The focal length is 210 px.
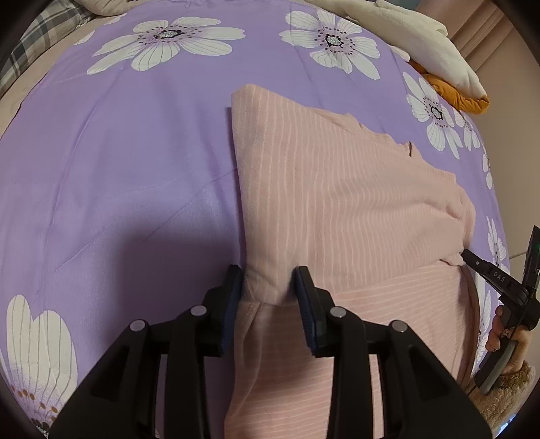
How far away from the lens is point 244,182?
120 millimetres

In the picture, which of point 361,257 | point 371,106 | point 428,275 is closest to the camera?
point 361,257

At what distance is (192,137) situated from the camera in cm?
13.6

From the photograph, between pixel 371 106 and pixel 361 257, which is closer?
pixel 361 257

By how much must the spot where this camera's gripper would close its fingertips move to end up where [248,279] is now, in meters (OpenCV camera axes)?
(-0.011, -0.003, -0.023)

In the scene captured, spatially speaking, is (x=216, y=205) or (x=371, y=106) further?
(x=371, y=106)

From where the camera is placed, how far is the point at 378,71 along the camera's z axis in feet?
0.998

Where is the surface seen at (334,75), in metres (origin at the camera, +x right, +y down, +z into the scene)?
(0.099, -0.225, 0.253)

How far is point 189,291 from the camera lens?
10.1 cm

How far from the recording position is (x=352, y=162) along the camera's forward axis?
160 mm

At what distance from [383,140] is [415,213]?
0.307 feet

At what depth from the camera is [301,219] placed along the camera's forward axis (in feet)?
0.383

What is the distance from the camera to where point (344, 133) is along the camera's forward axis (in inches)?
6.85

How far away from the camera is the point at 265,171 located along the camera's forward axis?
11.7 centimetres

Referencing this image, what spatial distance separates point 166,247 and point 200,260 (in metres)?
0.021

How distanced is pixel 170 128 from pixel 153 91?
0.060 m

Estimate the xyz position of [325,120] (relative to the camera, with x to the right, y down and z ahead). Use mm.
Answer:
(50, -91, 168)

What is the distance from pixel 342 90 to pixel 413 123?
7.00 inches

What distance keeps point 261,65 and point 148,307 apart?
0.901ft

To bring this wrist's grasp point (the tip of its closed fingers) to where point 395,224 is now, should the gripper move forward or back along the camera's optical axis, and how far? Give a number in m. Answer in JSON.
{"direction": "forward", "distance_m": 0.025}

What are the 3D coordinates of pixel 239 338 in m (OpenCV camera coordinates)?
(-0.016, 0.062, 0.096)

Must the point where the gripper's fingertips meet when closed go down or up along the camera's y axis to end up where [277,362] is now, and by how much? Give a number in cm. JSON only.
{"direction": "down", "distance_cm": 4.4}

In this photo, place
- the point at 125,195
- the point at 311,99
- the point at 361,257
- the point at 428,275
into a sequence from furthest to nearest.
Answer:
the point at 311,99, the point at 428,275, the point at 361,257, the point at 125,195

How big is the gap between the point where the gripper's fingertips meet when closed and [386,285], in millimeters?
92

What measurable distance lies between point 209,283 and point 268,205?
0.054 metres

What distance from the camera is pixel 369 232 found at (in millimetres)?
141

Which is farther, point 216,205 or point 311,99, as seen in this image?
point 311,99
